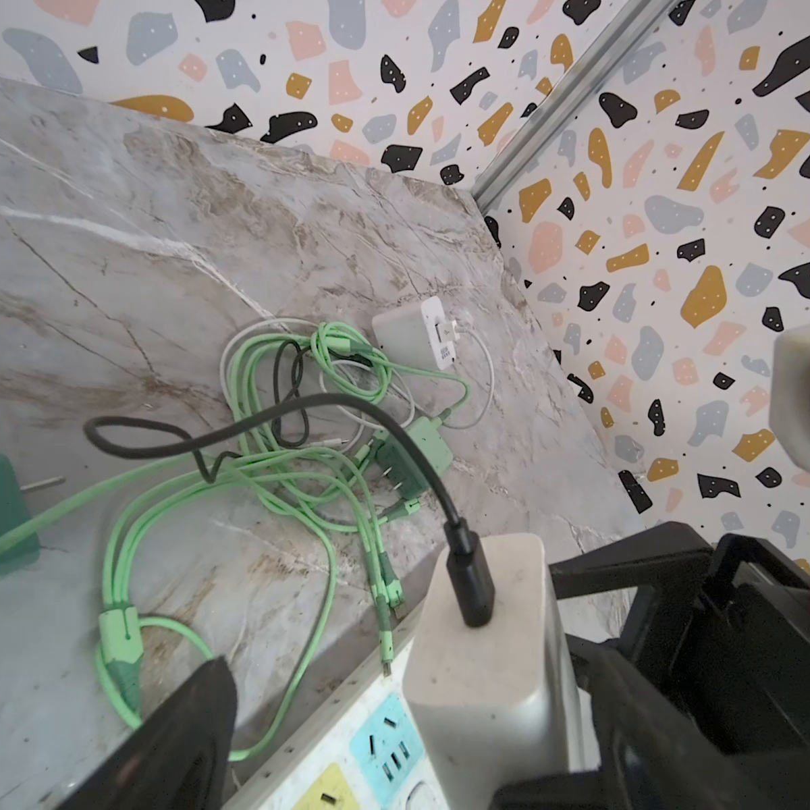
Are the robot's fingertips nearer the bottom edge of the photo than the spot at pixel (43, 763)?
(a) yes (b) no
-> b
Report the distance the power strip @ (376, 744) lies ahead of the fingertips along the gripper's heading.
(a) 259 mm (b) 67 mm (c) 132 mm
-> b
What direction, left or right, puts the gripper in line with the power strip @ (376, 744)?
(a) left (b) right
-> a
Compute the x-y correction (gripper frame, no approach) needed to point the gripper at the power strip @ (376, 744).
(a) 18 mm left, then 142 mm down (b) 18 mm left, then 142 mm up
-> a
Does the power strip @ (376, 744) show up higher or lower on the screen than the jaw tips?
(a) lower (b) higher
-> a
